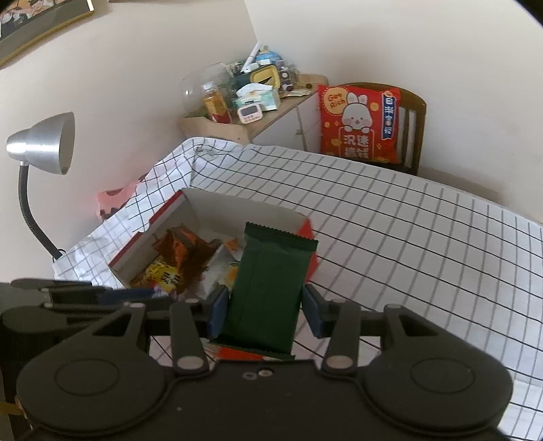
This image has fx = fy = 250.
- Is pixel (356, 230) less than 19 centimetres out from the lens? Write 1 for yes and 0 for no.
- 0
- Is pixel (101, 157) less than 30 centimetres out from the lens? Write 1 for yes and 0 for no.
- 0
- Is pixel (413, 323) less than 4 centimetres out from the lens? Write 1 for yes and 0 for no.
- 0
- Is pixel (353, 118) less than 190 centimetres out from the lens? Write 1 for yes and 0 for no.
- 1
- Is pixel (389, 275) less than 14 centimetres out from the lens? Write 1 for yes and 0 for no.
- 0
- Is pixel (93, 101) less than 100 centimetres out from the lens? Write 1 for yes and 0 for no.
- 1
